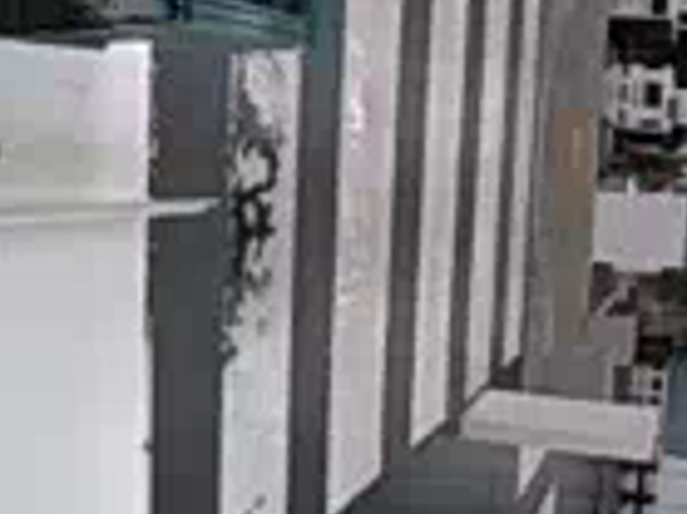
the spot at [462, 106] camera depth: 179 inches
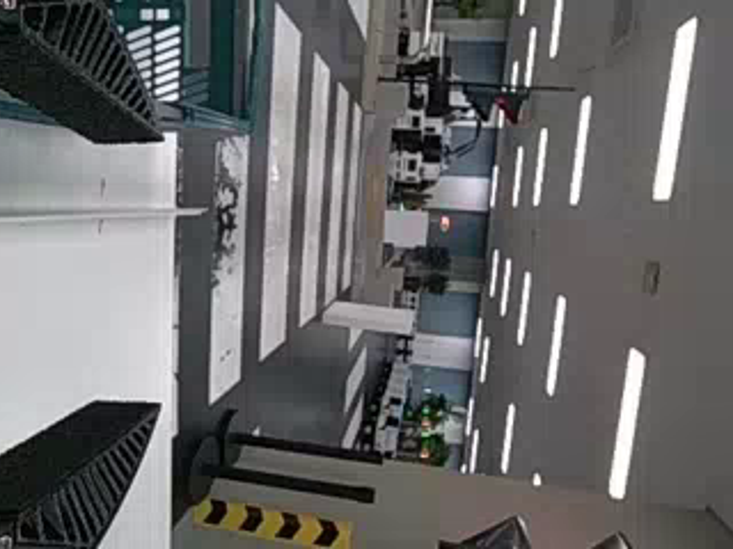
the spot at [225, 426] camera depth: 107 inches
